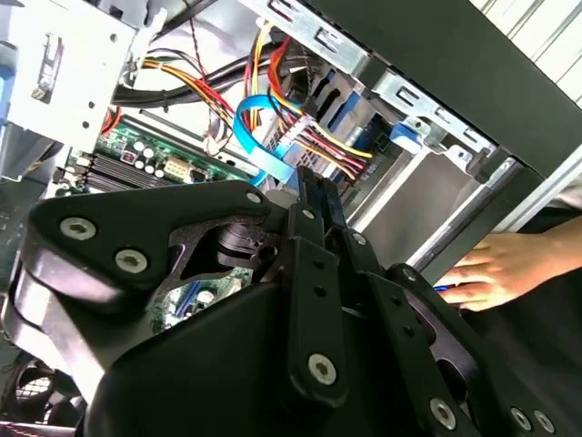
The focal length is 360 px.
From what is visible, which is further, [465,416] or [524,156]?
[524,156]

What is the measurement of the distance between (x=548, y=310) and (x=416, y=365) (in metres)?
0.626

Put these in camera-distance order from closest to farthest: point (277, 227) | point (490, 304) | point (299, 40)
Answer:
point (277, 227) < point (299, 40) < point (490, 304)

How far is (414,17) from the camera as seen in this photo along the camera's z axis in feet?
0.468

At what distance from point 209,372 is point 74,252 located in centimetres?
3.2

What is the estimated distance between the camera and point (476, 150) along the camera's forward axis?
0.190m

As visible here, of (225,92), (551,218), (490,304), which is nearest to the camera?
(225,92)

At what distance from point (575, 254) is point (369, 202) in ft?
1.277

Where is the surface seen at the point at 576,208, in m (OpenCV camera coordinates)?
(0.531, -0.016, 0.659)

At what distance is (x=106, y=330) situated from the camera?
66mm

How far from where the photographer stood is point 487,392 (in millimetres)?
85

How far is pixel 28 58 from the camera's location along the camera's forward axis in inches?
5.47

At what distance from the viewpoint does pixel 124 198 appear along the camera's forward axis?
0.273 ft

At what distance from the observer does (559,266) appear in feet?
1.467

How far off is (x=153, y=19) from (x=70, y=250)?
215 millimetres

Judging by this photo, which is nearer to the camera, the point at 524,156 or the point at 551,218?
the point at 524,156

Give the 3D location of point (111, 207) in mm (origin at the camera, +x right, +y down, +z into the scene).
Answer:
(-39, -2, 79)

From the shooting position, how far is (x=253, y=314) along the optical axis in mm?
79

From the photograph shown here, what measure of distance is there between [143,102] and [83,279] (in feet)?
0.689

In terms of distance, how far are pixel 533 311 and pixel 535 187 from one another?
1.578 feet

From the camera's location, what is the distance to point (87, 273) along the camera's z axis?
0.064 m

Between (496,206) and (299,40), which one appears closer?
(299,40)

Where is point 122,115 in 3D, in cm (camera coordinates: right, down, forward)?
(-14.3, -8.7, 30.5)
